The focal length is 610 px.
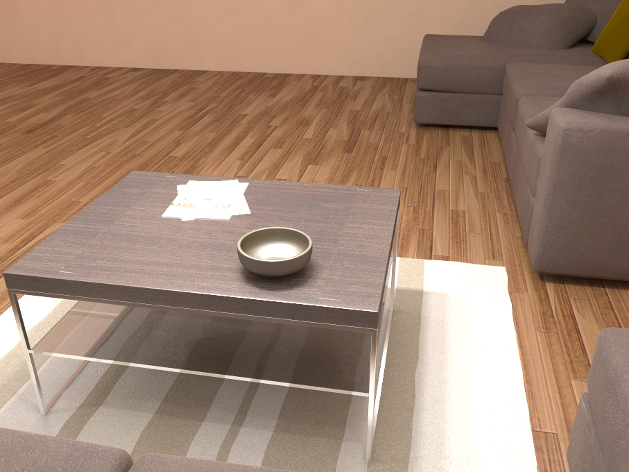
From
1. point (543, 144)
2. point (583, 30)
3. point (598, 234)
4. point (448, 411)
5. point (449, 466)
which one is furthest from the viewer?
point (583, 30)

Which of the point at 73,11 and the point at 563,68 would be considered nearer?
the point at 563,68

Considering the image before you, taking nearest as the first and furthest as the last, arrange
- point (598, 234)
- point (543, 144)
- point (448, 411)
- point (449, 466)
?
point (449, 466) → point (448, 411) → point (598, 234) → point (543, 144)

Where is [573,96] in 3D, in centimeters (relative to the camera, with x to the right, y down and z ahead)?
(109, -59, 260)

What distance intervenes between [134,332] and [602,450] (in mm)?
1418

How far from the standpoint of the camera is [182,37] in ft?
22.4

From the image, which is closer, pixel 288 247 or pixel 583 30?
pixel 288 247

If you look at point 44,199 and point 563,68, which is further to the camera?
point 563,68

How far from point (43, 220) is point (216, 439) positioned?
6.72ft

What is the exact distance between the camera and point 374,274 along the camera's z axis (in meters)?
1.79

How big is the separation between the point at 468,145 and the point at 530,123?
165 centimetres

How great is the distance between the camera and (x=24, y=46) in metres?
7.25

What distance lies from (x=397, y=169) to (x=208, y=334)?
242 cm

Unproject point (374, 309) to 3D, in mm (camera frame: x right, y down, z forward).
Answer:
(158, 195, 1627)

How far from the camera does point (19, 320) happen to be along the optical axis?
1.88m

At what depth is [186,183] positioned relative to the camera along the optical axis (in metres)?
2.43

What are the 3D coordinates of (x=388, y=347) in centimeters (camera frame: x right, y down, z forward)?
(28, 43, 238)

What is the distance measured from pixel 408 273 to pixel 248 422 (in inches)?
46.0

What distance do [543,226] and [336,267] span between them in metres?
1.26

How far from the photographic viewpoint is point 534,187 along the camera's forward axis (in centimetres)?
290

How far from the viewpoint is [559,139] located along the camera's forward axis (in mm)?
2499

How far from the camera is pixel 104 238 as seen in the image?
2.00m

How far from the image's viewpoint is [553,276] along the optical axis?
113 inches
